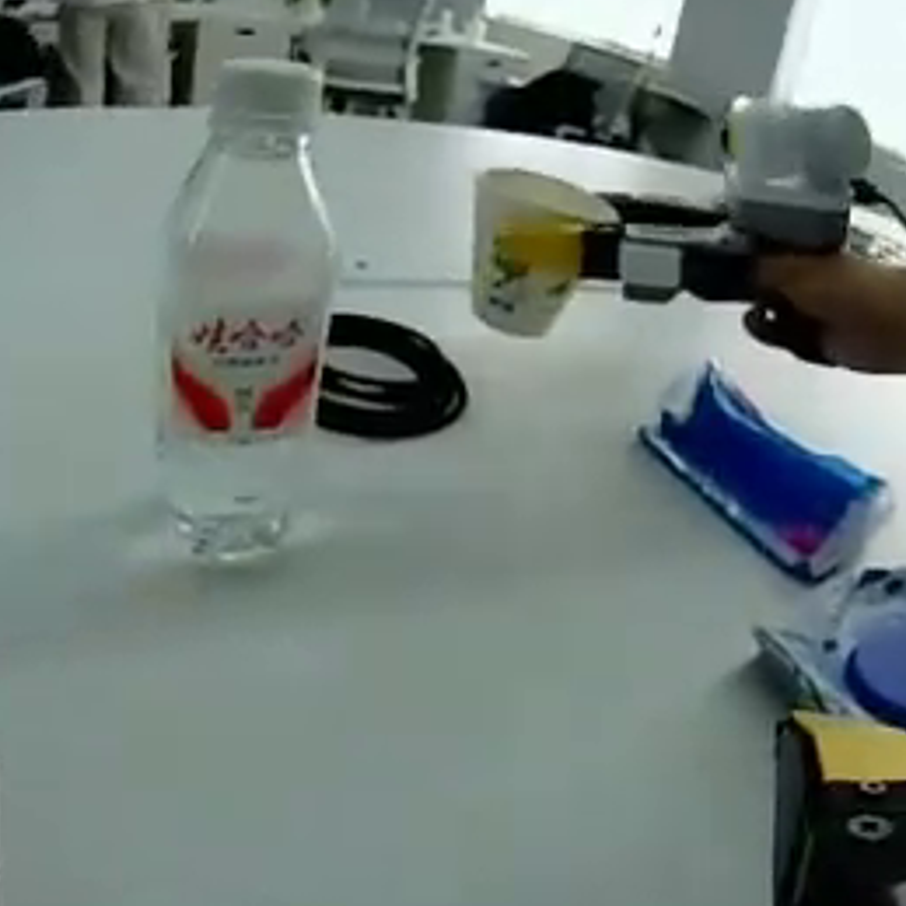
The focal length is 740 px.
What's the as-the-crow-flies distance from the blue tissue pack at (806, 505) to the paper cup at (536, 222), in centimeters? Answer: 20.5 centimeters
Does the bottle stretch wider than 2.3 centimeters? Answer: Yes
Measure the width of the paper cup from the image. Give it in centimeters. Answer: 6.0 centimeters
Please tell me how long the paper cup is. Give it in centimeters. Answer: 8.9 centimeters
Where along the depth axis is the blue tissue pack at (806, 505), counting from the camera, in centimeters? Answer: 33.2 centimeters
Camera-wise, the bottle or the paper cup, which is closer? Answer: The bottle
